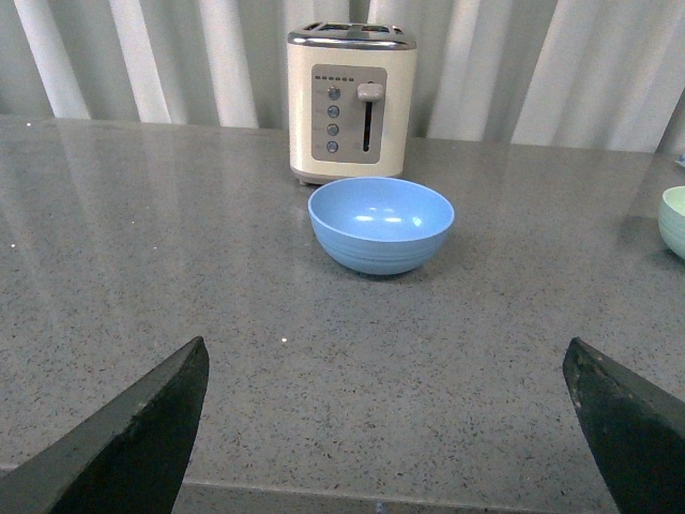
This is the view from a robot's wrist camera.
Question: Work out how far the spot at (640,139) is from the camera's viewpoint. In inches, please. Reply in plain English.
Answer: Roughly 30in from the viewpoint.

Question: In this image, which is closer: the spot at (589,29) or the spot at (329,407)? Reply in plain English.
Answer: The spot at (329,407).

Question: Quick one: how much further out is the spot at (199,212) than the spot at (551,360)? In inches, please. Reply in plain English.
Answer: The gap is 8in.

